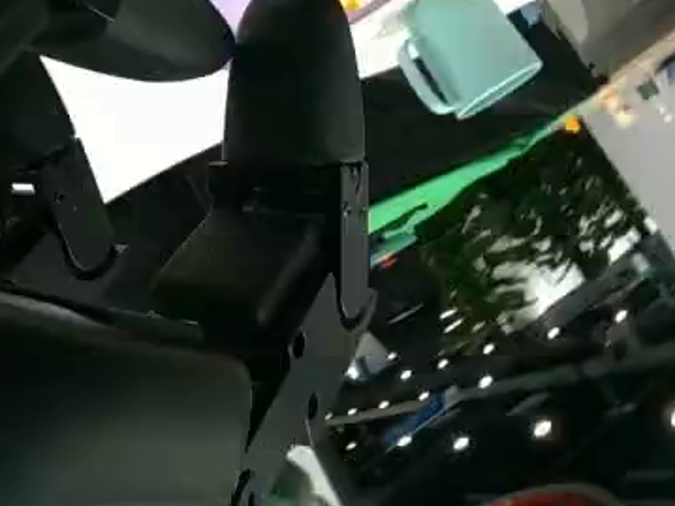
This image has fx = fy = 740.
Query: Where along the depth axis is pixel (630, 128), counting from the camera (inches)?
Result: I'd say 100.8 in.
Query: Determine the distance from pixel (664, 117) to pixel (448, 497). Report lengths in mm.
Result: Around 3852 mm.
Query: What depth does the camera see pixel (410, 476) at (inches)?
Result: Maybe 227.3 in.
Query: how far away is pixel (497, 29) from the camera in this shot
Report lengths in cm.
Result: Around 57.3 cm.
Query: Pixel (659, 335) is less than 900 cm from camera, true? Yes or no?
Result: yes
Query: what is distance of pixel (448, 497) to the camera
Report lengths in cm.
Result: Approximately 559.4 cm.
